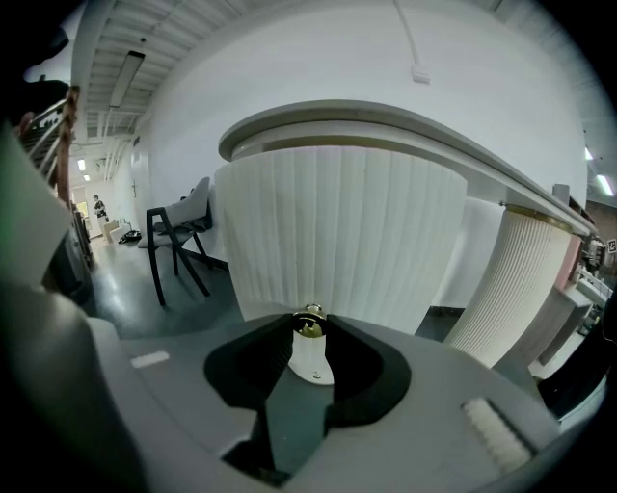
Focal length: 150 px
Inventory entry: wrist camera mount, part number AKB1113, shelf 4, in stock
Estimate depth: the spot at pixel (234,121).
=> Around 0.689 m.
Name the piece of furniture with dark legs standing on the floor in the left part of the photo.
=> It is a chair.
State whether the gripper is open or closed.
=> The gripper is open.
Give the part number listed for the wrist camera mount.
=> The part number is AKB1113.
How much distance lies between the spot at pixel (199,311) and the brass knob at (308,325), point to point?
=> Around 0.988 m.
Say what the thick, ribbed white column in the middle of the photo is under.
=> The ribbed white column is under a pale tabletop or counter with a rounded end.
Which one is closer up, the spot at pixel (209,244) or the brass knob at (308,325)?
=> The brass knob at (308,325).
